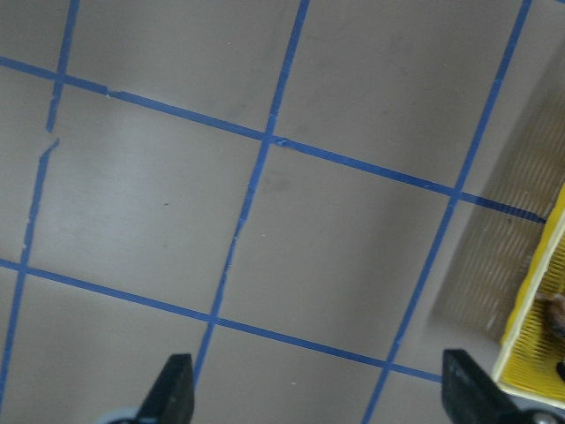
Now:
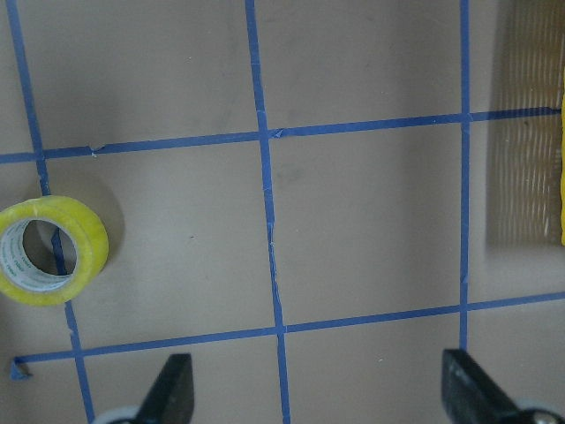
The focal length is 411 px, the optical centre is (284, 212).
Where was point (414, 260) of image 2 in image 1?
[360, 304]
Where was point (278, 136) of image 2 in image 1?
[280, 144]
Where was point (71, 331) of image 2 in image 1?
[24, 246]
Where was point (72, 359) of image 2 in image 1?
[15, 272]
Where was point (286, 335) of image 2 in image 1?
[216, 326]
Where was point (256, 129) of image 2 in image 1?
[262, 130]
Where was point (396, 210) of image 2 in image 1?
[361, 253]
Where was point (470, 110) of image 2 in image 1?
[463, 189]
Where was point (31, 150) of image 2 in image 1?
[54, 70]
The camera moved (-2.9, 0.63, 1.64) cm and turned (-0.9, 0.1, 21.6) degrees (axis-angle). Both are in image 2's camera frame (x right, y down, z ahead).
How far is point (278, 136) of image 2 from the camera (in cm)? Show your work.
In image 1: (280, 144)
Lens distortion: small
Corrected for the turn = (280, 144) rotated by (0.9, -0.1, -21.6) degrees = (253, 144)
Disparity in x = 253 - 278 = -25 px
Pixels from centre = 253 - 284 = -31 px
Depth = (focal length * move right - pixels from centre * move ahead) / disparity = (411 * (-2.9) - (-31) * 1.64) / (-25) = (-1191.9 - (-50.84)) / (-25) = -1141.06 / (-25) = 45.6 cm
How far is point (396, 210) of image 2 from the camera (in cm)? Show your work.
In image 1: (361, 253)
Lens distortion: small
Corrected for the turn = (361, 253) rotated by (0.9, -0.1, -21.6) degrees = (369, 216)
Disparity in x = 369 - 396 = -27 px
Pixels from centre = 369 - 284 = 85 px
Depth = (focal length * move right - pixels from centre * move ahead) / disparity = (411 * (-2.9) - 85 * 1.64) / (-27) = (-1191.9 - 139.4) / (-27) = -1331.3 / (-27) = 49.3 cm
